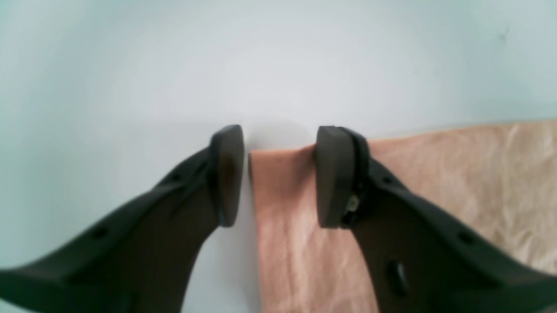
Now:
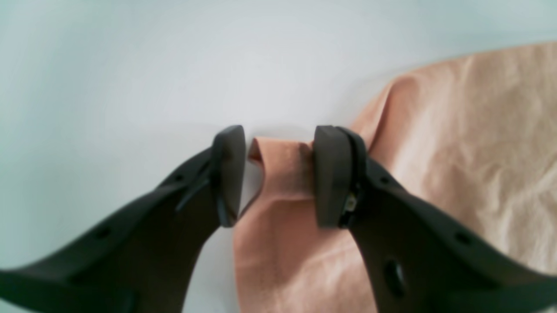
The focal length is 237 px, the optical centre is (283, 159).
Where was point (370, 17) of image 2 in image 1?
[420, 70]
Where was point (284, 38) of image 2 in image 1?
[333, 80]
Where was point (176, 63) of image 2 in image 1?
[221, 91]
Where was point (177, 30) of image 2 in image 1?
[226, 58]
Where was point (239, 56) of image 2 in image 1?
[286, 93]
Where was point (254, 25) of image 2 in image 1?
[305, 63]
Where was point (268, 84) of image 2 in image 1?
[312, 124]
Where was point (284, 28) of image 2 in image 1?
[334, 71]
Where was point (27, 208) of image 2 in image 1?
[40, 223]
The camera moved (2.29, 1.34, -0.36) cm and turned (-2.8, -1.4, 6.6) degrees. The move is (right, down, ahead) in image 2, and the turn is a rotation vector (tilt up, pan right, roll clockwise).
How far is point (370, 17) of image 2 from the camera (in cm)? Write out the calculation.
Match in image 1: (420, 70)
Lens distortion: small
Corrected for the turn = (420, 70) rotated by (2.8, 1.4, -6.6) degrees = (419, 39)
Shift in x = 419 - 370 = 49 px
Pixels from centre = 419 - 283 = 136 px
Depth = (focal length · move right - pixels from centre · move ahead) / shift = (237 · 2.29 - 136 · (-0.36)) / 49 = (542.73 - (-48.96)) / 49 = 591.69 / 49 = 12.1 cm
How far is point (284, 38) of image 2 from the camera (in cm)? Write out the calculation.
Match in image 1: (333, 80)
Lens distortion: small
Corrected for the turn = (333, 80) rotated by (2.8, 1.4, -6.6) degrees = (330, 61)
Shift in x = 330 - 284 = 46 px
Pixels from centre = 330 - 283 = 47 px
Depth = (focal length · move right - pixels from centre · move ahead) / shift = (237 · 2.29 - 47 · (-0.36)) / 46 = (542.73 - (-16.92)) / 46 = 559.65 / 46 = 12.2 cm
